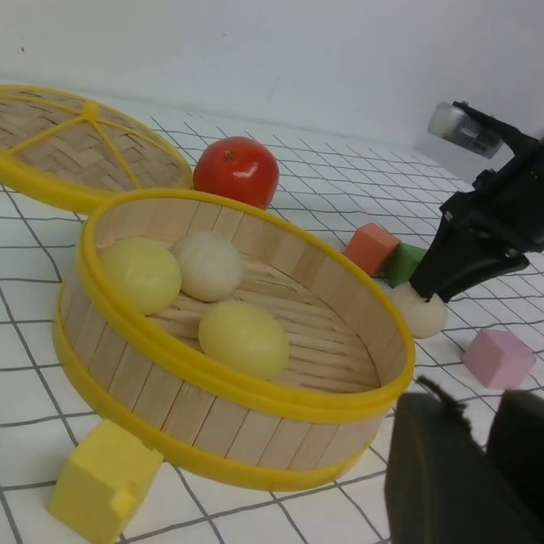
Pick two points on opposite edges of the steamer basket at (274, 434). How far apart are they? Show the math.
Actual span ~ 20.1 cm
Edges: (80, 240), (373, 436)
Apparent span = sqrt((373 - 80)**2 + (436 - 240)**2) = 353 px
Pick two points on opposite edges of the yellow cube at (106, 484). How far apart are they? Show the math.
Actual span ~ 3.9 cm
Edges: (68, 460), (139, 506)
Apparent span = sqrt((139 - 68)**2 + (506 - 460)**2) = 85 px
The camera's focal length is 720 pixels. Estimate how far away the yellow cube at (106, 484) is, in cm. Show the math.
Distance = focal length * actual span / apparent span = 720 * 3.9 / 85 = 33.0 cm
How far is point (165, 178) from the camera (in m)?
0.640
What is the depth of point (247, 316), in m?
0.426
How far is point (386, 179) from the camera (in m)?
0.976
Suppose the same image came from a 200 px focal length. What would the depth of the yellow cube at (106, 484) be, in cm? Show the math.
Distance = focal length * actual span / apparent span = 200 * 3.9 / 85 = 9.2 cm
